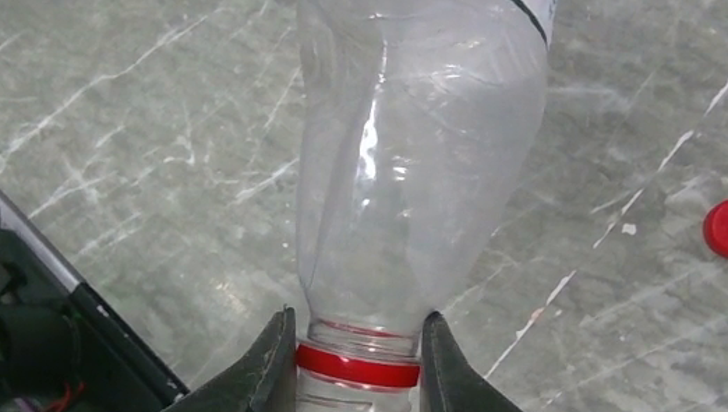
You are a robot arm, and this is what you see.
Looking through the camera, point x=289, y=73 is about 41.2 centimetres away.
Point x=190, y=83 is farther from the camera than point x=328, y=56 by 29.8 centimetres.
The camera sees point x=709, y=400 at a depth of 30.5 centimetres.
Looking through the camera, point x=657, y=32 is about 34.2 centimetres away.
Point x=657, y=32 and point x=692, y=296 are 14.9 centimetres apart.
